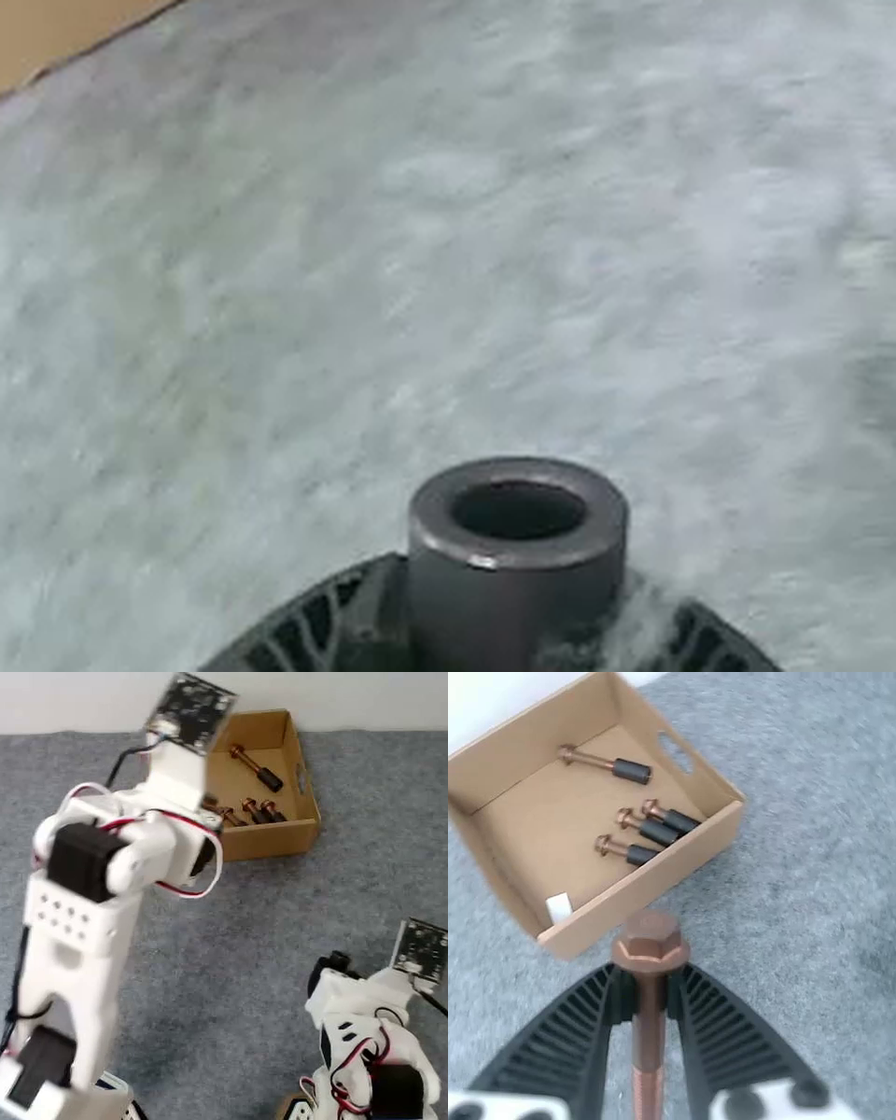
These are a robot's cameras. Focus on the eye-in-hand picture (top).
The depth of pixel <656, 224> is 0.239 meters.
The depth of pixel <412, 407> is 0.244 meters.
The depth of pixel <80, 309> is 0.280 meters.
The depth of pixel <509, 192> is 0.253 meters.
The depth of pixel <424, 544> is 0.115 meters.
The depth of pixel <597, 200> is 0.245 meters.
